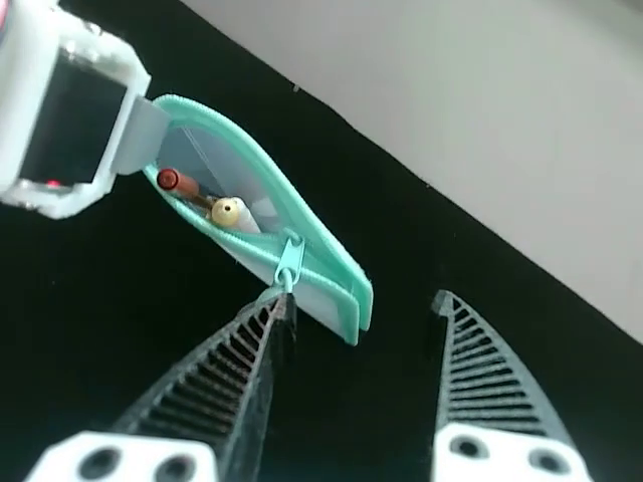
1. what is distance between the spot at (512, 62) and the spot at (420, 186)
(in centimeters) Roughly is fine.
17 cm
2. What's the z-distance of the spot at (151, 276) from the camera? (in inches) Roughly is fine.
15 in
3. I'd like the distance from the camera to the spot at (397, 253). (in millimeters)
440 mm
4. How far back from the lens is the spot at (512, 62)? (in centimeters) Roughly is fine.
33 cm
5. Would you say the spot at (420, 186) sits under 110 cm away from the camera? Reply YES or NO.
YES
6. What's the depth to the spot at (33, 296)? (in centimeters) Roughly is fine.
35 cm
